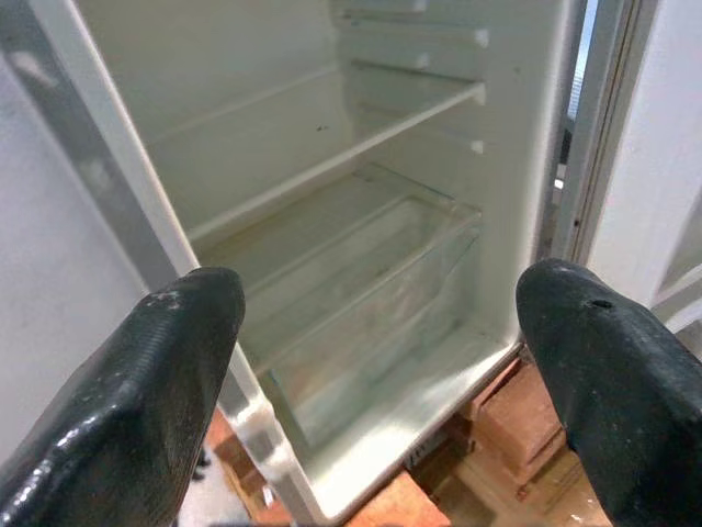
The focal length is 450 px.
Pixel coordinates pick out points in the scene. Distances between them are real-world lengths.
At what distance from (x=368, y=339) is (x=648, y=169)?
386mm

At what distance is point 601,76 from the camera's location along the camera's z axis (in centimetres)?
42.9

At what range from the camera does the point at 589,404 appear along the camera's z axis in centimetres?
7.3

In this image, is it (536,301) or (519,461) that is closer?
(536,301)

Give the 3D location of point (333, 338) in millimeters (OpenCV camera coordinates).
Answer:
(-22, 92, 559)

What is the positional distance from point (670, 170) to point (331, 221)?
446 mm

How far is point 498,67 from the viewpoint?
47.5 centimetres

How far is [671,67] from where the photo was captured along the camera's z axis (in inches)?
15.28

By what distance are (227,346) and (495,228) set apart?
0.561 m

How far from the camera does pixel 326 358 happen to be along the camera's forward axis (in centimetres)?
57.3

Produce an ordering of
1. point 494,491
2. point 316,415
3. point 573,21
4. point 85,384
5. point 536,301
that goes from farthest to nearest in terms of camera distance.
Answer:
point 494,491 → point 316,415 → point 573,21 → point 536,301 → point 85,384

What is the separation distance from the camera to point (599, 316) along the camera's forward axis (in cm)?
7.3

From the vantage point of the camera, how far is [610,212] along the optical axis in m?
0.509

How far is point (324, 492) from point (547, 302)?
1.991 feet

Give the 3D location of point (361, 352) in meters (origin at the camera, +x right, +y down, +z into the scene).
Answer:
(0.014, 0.124, 0.628)

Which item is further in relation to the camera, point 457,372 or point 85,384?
point 457,372

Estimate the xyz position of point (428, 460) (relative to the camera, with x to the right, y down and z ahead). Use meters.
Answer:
(0.147, 0.374, 0.851)

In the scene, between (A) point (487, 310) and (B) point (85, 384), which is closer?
(B) point (85, 384)

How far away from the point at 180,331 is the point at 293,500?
508 millimetres

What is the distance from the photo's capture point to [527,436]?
68.0 centimetres

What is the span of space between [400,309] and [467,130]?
0.257 m

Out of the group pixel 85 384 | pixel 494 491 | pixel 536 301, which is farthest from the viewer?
pixel 494 491

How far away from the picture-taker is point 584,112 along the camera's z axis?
457mm
